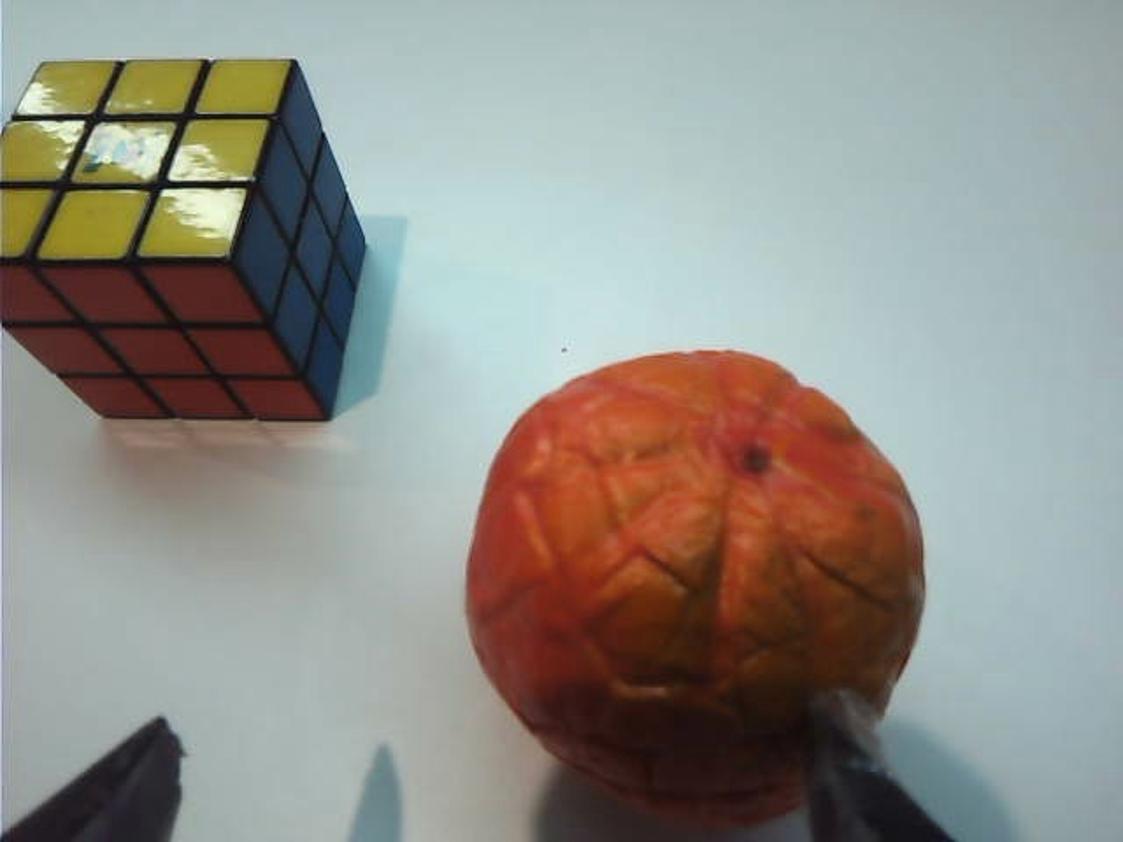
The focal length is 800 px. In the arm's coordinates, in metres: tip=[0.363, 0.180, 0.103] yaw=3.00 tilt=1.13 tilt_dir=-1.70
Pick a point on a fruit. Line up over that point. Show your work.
Fruit: at (695, 556)
Spot straight below the gripper: (536, 807)
Error right in the image ≈ 0.024 m
Error up in the image ≈ 0.017 m
Image right, in the arm's axes = (cos(yaw), sin(yaw)) = (cos(3.00), sin(3.00)) = (-0.990, 0.141)
Image up, in the arm's axes = (-sin(yaw), cos(yaw)) = (-0.141, -0.990)
Move = error right · image right + error up · image up = 0.024 · (-0.990, 0.141) + 0.017 · (-0.141, -0.990) = (-0.026, -0.013) m
Goal = tip + move = (0.363, 0.180) + (-0.026, -0.013) = (0.337, 0.167) m
Length of the move = √((-0.026)² + (-0.013)²) = 0.029 m
Lined up before the move (within 0.02 m)? 0.029 ≥ 0.02, so no
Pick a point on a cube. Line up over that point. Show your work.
Cube: at (185, 244)
Spot straight below the gripper: (536, 807)
Error right in the image ≈ -0.062 m
Error up in the image ≈ 0.083 m
Image right, in the arm's axes = (cos(yaw), sin(yaw)) = (cos(3.00), sin(3.00)) = (-0.990, 0.141)
Image up, in the arm's axes = (-sin(yaw), cos(yaw)) = (-0.141, -0.990)
Move = error right · image right + error up · image up = -0.062 · (-0.990, 0.141) + 0.083 · (-0.141, -0.990) = (0.050, -0.091) m
Goal = tip + move = (0.363, 0.180) + (0.050, -0.091) = (0.413, 0.089) m
Length of the move = √(0.050² + (-0.091)²) = 0.104 m
Lined up before the move (within 0.02 m)? 0.104 ≥ 0.02, so no
